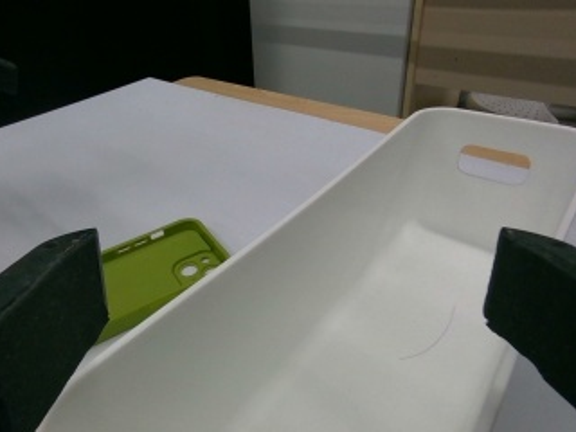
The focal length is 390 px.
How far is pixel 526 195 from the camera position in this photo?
259mm

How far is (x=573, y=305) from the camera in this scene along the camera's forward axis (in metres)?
0.07

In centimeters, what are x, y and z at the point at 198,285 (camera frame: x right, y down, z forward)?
(-3.2, 2.5, 14.0)

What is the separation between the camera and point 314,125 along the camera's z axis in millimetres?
490

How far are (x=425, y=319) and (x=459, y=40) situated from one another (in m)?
1.37

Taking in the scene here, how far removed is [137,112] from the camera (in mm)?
569

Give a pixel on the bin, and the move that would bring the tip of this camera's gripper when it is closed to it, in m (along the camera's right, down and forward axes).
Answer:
[346, 297], offset (0.036, 0.045, 0.138)

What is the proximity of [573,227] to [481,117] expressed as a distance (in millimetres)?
125

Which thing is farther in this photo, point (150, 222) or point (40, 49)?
point (40, 49)

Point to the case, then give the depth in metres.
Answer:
(150, 270), 0.279 metres

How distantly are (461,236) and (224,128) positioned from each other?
318mm

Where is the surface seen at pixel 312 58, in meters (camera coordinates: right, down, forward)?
(0.095, -0.637, 1.591)

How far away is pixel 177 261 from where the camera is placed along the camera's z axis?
0.29m

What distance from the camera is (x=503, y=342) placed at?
225 millimetres

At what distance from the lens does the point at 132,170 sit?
1.372 feet

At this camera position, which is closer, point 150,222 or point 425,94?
point 150,222

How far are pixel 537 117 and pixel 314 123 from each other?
1583 millimetres

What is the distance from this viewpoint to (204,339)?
150 millimetres
